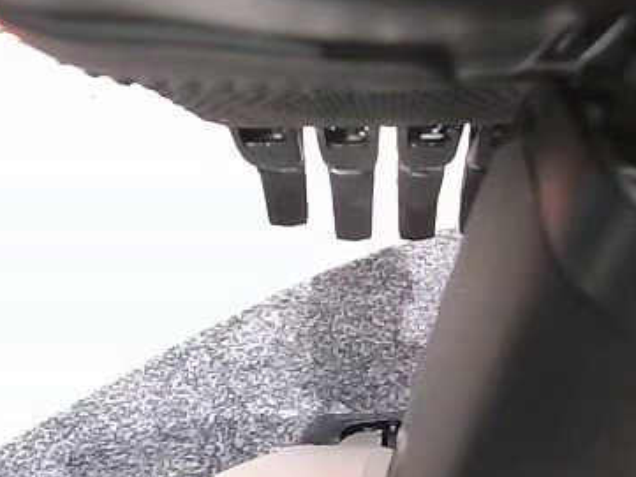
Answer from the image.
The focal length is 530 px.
Prompt: Is point 229,377 less than 29 cm from the camera? (yes/no)
Response: no

Prompt: Distance between point 330,259 and point 229,377 please
(Unit: cm)
Response: 14.4 cm

Prompt: From this vantage point, how far off is point 189,266? (Unit: cm)
Response: 53.9 cm

Prompt: How much further away from here is point 302,257 than point 473,432? (Unit: cm)
Response: 45.5 cm

Prompt: For this image, determine the depth of point 242,278. (Unit: cm)
Response: 53.0 cm

Prompt: Give the 3D distance separating point 189,266 and point 261,428. (Unit: cm)
Response: 16.9 cm

Prompt: In this picture, how far from the camera is point 261,428? (Unit: cm)
Response: 49.6 cm

